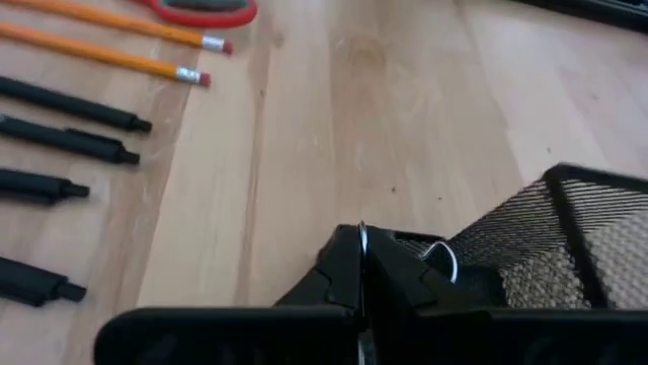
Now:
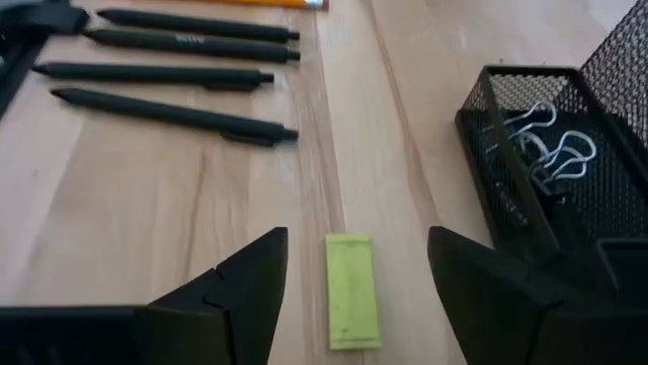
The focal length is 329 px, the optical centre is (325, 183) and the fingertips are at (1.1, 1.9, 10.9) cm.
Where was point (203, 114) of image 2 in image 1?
out of view
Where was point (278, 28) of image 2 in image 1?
[124, 113]
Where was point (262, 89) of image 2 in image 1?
[71, 202]
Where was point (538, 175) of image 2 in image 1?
out of view
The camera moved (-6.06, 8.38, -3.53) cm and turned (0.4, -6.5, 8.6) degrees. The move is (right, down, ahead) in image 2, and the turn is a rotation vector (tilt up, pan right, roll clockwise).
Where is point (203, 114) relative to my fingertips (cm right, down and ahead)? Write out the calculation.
In image 1: out of view, so can't triangulate
Estimated depth ≈ 17.9 cm
Right of the camera = (x - centre x) * depth / focal length = (203 - 325) * 17.9 / 329 = -6.6 cm
Down from the camera = (y - centre y) * depth / focal length = (114 - 183) * 17.9 / 329 = -3.8 cm
From the fingertips = (right, down, depth) - fingertips = (-6.6, -3.8, 17.9) - (1.1, 1.9, 10.9) = (-7.7, -5.7, 7.0) cm
If I closed now, would that point be between the fingertips? no
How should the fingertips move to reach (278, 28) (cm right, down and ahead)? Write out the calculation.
In image 1: (124, 113)
Lens distortion: small
With the camera's turn undone = (124, 113) rotated by (-0.4, 6.5, -8.6) degrees = (165, 146)
Shift in y = 146 - 28 = 118 px
Pixels from centre = 146 - 183 = -37 px
Depth = (focal length * move down - pixels from centre * move ahead) / shift = (329 * 8.38 - (-37) * (-3.53)) / 118 = (2757.02 - 130.61) / 118 = 2626.41 / 118 = 22.3 cm
Right of the camera = (x - centre x) * depth / focal length = (278 - 325) * 22.3 / 329 = -3.2 cm
Down from the camera = (y - centre y) * depth / focal length = (28 - 183) * 22.3 / 329 = -10.5 cm
From the fingertips = (right, down, depth) - fingertips = (-3.2, -10.5, 22.3) - (1.1, 1.9, 10.9) = (-4.3, -12.4, 11.4) cm
If I closed now, would that point be between the fingertips? no
